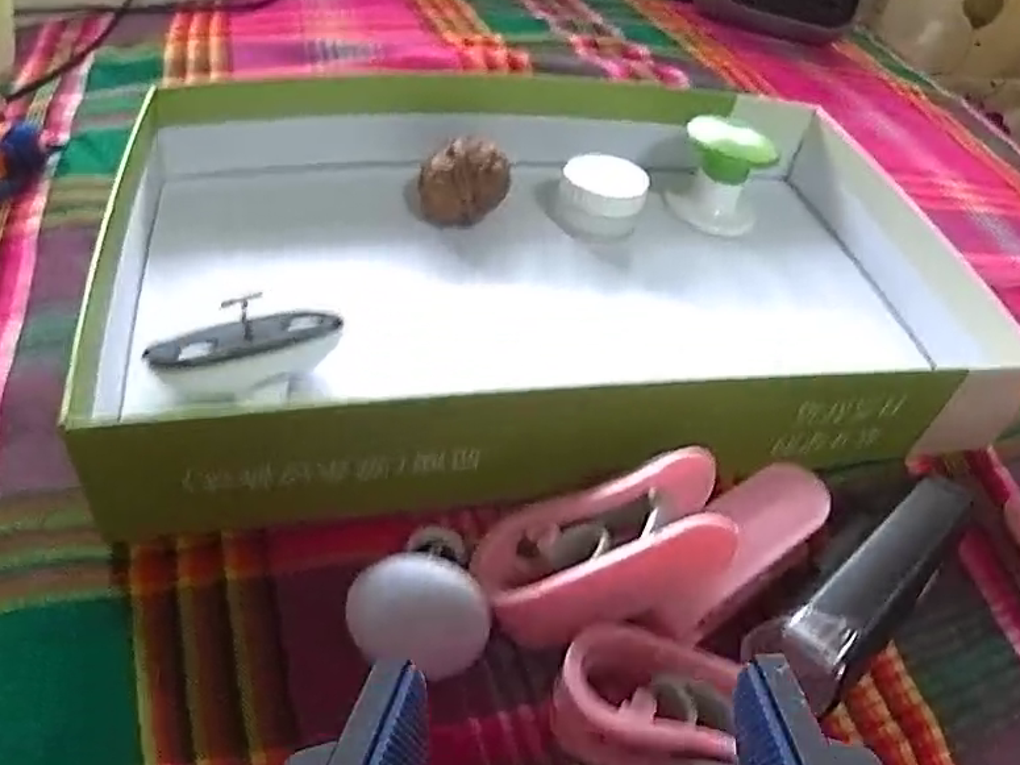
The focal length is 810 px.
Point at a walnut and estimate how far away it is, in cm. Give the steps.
Position in the image: (465, 178)
Opposite edges: (417, 181), (510, 181)
Size in the image = 510 − 417 = 93 px
Physical size ≈ 2.7 cm
Distance from the camera = focal length × physical size / size in the image = 810 × 2.7 / 93 = 23.5 cm
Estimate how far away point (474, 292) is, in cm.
22.1
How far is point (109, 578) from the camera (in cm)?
14.5
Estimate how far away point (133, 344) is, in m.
0.182
